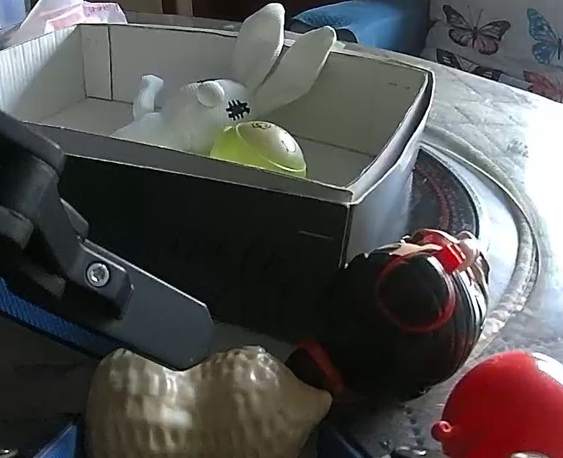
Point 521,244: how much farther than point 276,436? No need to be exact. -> Roughly 0.14 meters.
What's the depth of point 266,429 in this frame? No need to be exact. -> Roughly 0.14 meters.
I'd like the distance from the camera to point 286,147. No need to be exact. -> Roughly 0.25 meters.
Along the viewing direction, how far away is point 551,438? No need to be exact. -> Roughly 0.13 meters.
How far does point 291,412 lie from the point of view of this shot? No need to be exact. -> Roughly 0.15 meters.
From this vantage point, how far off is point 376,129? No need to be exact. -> Roughly 0.35 meters.
